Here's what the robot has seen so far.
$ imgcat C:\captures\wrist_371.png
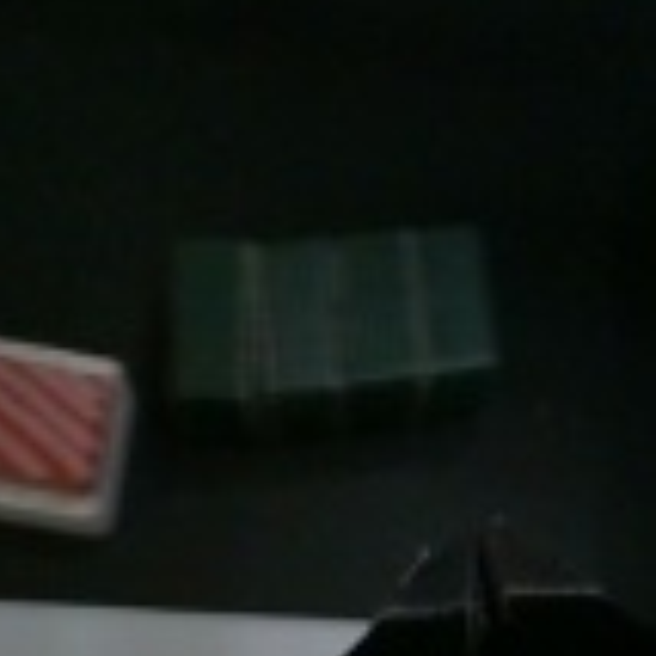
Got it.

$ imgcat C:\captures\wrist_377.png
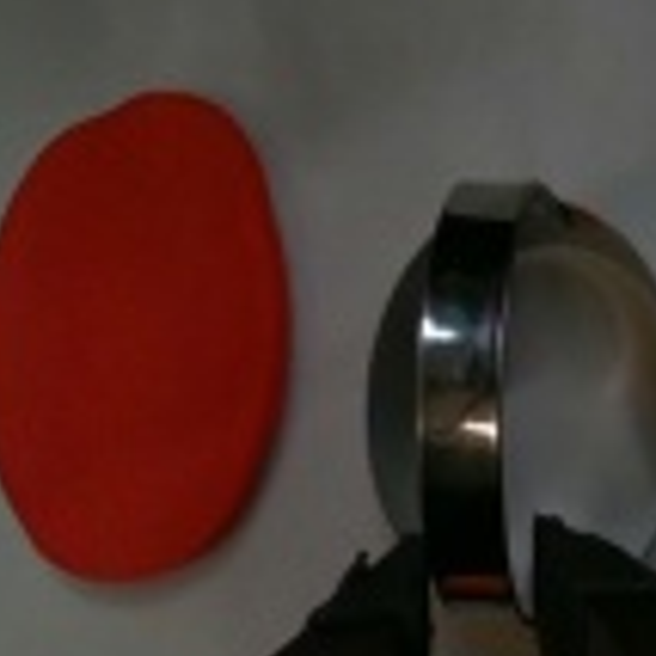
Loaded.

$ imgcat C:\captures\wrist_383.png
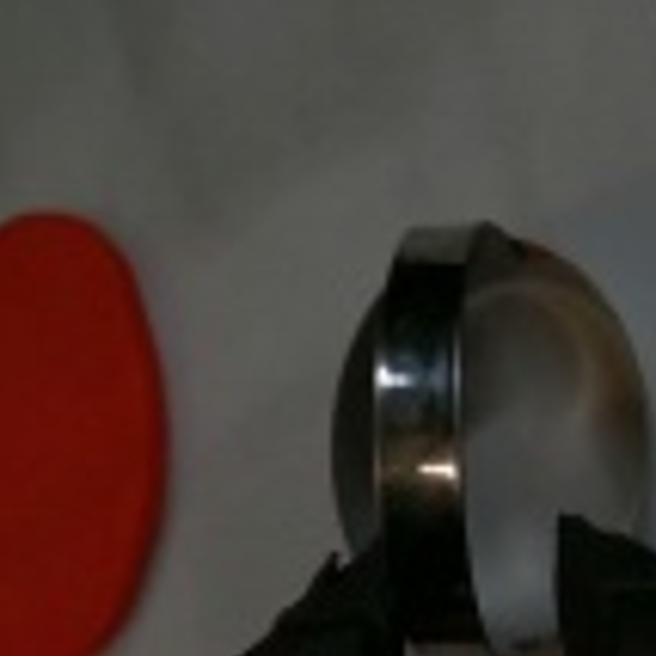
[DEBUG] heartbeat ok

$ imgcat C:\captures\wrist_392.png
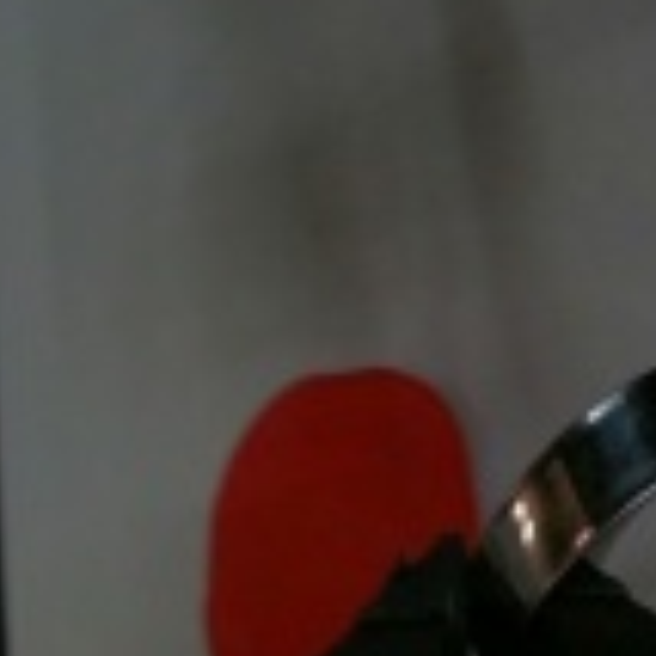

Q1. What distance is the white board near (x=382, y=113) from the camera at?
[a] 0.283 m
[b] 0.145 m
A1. a

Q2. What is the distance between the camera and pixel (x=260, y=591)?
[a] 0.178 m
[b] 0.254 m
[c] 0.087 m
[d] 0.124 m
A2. b

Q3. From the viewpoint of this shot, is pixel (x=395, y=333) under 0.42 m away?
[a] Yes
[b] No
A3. a

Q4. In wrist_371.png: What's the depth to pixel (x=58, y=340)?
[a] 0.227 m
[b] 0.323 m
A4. b

